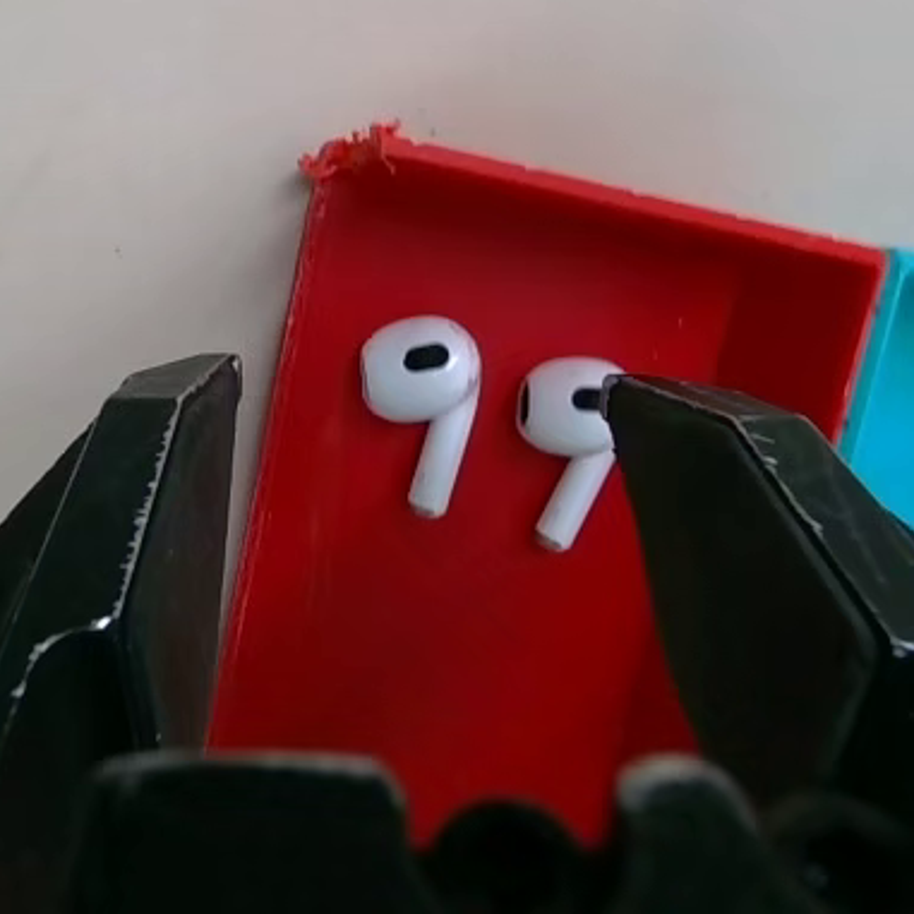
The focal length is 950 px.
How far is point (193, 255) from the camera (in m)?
0.139
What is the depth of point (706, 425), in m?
0.081
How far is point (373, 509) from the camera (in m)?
0.144
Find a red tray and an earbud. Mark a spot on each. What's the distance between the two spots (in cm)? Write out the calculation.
Red tray: pixel (454, 651), depth ≈ 14.9 cm
Earbud: pixel (416, 361), depth ≈ 13.3 cm
Difference across the image ≈ 4.6 cm
Depth difference = 14.9 − 13.3 = 1.6 cm
Distance = √(difference across the image² + depth difference²) = √(4.6² + 1.6²) = 4.9 cm
